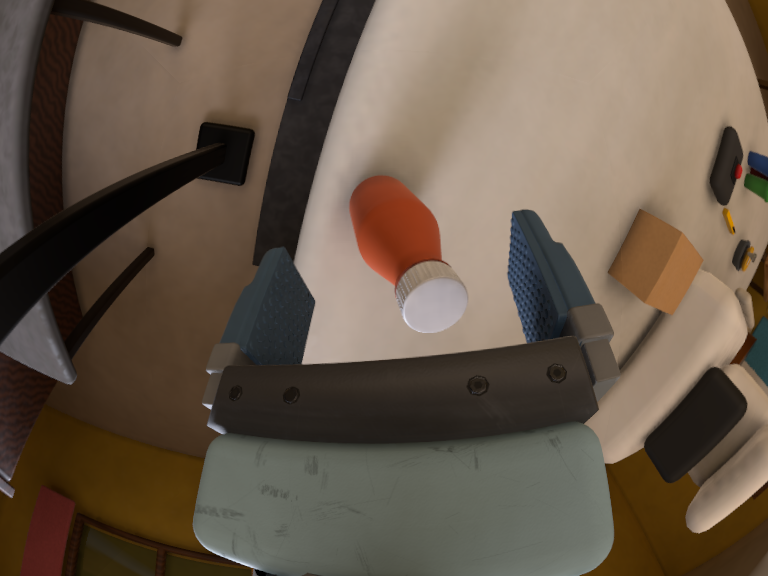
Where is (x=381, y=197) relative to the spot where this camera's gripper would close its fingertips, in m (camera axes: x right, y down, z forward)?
(-0.009, -0.052, 0.076)

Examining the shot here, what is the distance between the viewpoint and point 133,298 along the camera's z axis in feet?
3.430

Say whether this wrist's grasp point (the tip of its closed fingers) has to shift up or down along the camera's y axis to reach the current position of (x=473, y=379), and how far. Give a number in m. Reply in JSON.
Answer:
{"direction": "down", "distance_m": 0.031}

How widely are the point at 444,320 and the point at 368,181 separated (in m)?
0.158

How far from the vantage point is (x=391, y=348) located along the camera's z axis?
0.391 meters

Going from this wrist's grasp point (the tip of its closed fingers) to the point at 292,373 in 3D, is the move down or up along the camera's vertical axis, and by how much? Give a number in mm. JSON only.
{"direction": "down", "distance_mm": 33}

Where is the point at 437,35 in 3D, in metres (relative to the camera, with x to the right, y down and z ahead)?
(0.048, -0.227, 0.203)

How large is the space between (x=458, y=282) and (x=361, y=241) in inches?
3.35

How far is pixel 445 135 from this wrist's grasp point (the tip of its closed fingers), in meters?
0.191

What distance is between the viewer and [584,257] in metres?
0.371

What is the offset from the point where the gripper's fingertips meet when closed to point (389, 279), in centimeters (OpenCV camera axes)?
(-0.4, 0.7, 5.0)

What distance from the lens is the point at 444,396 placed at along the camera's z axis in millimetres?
60

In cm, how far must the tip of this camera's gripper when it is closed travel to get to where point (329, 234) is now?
17.9

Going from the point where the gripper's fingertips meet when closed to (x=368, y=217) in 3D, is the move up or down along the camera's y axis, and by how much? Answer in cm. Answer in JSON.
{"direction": "up", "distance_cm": 3.5}

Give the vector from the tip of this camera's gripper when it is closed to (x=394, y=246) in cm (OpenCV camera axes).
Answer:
(-0.1, -1.2, 4.1)

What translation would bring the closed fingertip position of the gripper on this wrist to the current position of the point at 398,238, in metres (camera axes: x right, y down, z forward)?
(0.001, -0.017, 0.043)

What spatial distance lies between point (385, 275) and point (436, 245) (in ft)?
0.117

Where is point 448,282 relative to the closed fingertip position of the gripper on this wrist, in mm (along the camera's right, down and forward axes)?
(22, 9, 7)

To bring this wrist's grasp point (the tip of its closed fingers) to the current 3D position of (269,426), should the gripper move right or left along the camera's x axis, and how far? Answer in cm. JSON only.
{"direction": "left", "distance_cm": 3.4}

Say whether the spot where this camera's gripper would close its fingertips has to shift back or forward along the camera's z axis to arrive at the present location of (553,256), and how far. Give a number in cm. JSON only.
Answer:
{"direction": "back", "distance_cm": 4.4}
